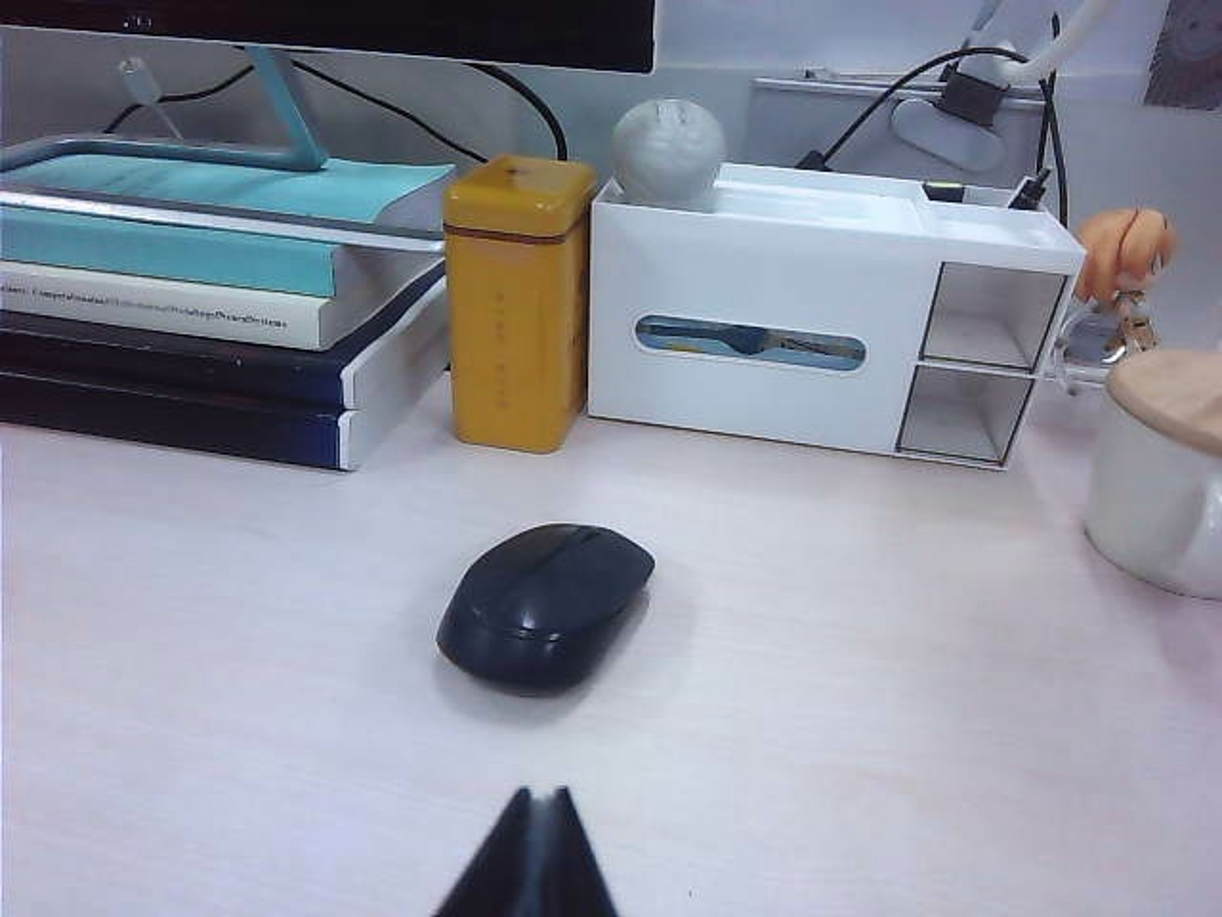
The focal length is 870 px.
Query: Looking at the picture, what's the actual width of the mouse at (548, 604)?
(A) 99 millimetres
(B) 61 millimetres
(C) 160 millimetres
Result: (B) 61 millimetres
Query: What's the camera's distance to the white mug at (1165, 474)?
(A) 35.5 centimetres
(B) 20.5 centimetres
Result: (A) 35.5 centimetres
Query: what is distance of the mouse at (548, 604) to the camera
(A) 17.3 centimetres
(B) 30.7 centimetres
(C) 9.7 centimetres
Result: (B) 30.7 centimetres
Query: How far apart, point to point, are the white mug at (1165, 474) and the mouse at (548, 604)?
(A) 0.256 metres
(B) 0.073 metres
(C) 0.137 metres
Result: (A) 0.256 metres
